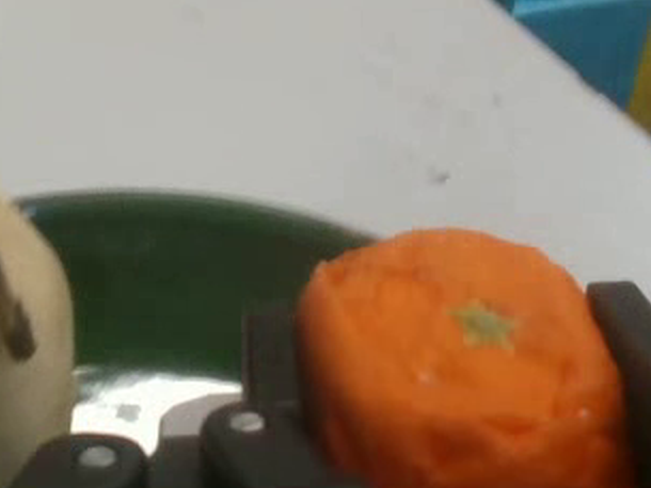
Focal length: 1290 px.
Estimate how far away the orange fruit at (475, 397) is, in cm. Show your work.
Real span ≈ 4.0 cm
Edges: (315, 410), (621, 386)
Apparent span = √((621 − 315)² + (410 − 386)²) = 307 px
Depth = focal length × real span / apparent span = 1290 × 4.0 / 307 = 16.8 cm
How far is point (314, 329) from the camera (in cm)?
18.3
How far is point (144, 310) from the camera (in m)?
0.345
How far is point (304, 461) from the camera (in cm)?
13.4
